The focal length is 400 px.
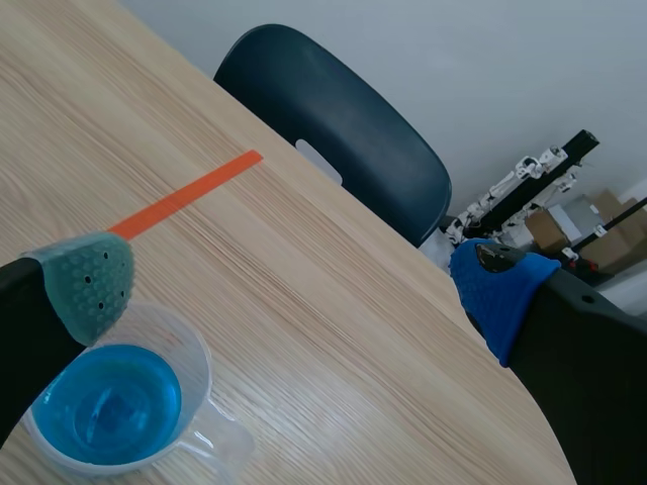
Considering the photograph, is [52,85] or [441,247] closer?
[52,85]

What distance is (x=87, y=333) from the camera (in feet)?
0.307

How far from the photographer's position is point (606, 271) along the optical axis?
2.135 metres

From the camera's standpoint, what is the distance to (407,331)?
0.464 metres

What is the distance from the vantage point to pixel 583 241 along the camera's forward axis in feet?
6.061

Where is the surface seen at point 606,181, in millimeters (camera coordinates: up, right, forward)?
(286, 1339, 1894)

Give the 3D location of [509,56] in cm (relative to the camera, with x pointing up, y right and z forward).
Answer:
(60.0, 58.2, 127.2)

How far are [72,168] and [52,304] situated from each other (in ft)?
1.170

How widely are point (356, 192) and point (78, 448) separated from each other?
504 millimetres

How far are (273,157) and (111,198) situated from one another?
0.217 meters

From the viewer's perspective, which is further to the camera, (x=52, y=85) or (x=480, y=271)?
(x=52, y=85)

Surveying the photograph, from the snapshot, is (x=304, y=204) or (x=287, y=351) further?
(x=304, y=204)

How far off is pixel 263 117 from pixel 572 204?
6.678 feet

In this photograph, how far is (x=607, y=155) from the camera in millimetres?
1736

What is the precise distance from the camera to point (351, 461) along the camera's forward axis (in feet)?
1.113

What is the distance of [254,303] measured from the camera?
1.265ft

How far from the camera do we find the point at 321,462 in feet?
1.073

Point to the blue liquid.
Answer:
(106, 403)
